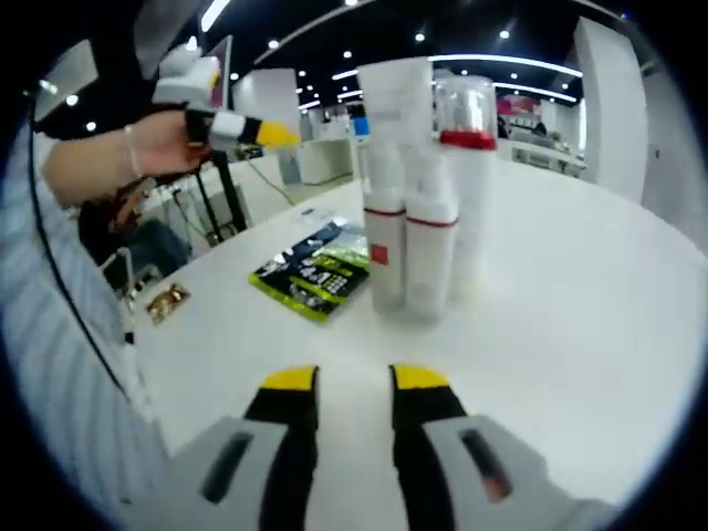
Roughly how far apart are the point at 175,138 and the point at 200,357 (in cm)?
23.2

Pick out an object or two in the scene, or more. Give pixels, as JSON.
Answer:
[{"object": "clear-capped bottle", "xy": [425, 188]}]

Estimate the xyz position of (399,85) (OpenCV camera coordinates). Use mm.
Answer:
(32, -128, 127)

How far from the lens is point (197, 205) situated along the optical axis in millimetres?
1312

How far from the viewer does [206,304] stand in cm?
20.9

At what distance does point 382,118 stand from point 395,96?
0.068ft

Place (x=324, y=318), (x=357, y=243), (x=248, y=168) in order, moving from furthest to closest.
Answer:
1. (x=248, y=168)
2. (x=357, y=243)
3. (x=324, y=318)

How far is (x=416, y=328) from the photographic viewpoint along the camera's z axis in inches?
6.34

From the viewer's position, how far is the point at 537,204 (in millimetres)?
339

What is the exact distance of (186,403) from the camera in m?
0.11

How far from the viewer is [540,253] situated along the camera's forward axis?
8.32 inches

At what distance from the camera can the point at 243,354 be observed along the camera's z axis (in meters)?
0.15

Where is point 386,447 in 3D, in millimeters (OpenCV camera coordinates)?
(16, 97, 93)

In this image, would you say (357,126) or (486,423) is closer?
(486,423)

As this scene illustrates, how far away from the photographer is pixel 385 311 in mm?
180

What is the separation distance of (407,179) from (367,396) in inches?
5.02

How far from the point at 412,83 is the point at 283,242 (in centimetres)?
24.7

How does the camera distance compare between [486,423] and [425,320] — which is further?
[425,320]
